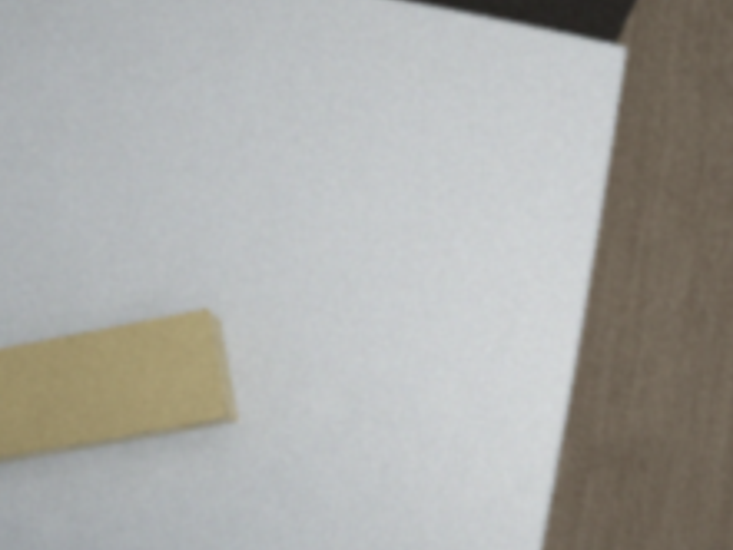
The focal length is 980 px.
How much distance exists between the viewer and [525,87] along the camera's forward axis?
1.559 ft

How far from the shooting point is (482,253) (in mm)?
458

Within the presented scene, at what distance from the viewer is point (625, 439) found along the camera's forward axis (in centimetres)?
127.7

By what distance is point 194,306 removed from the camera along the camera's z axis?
458 mm

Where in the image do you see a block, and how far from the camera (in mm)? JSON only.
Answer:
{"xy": [87, 389], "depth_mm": 419}
